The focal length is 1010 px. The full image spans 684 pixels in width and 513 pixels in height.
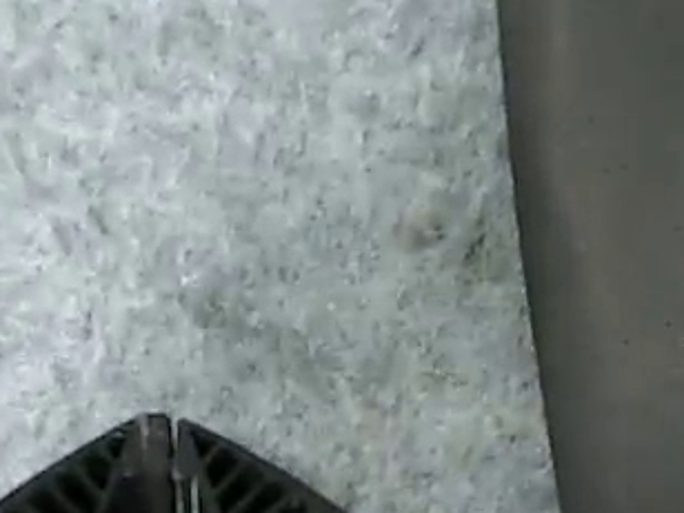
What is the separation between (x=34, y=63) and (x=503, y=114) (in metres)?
0.066

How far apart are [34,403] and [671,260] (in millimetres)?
89

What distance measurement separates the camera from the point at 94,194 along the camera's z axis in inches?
5.41

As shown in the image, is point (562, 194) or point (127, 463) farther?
point (562, 194)

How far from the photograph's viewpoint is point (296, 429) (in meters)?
0.142

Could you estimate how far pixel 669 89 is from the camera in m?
0.143

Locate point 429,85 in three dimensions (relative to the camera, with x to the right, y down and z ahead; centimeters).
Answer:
(1.2, -2.4, 14.6)

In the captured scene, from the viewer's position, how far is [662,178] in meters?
0.144

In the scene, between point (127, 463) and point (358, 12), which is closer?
point (127, 463)

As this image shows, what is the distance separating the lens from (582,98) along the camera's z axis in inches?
5.65

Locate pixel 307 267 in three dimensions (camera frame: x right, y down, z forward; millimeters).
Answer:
(-5, 2, 141)

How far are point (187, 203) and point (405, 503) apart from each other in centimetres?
5.3

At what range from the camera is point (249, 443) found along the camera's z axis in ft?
0.465

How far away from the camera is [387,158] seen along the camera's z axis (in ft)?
0.471

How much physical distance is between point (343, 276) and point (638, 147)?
1.69 inches

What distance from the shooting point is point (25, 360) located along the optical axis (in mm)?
137

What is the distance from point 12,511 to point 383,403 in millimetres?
57

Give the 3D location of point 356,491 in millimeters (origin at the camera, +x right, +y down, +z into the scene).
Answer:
(2, 34, 145)

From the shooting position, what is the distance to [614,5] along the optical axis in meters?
0.143

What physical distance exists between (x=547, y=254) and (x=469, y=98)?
0.024 m

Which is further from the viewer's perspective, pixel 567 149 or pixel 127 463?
pixel 567 149
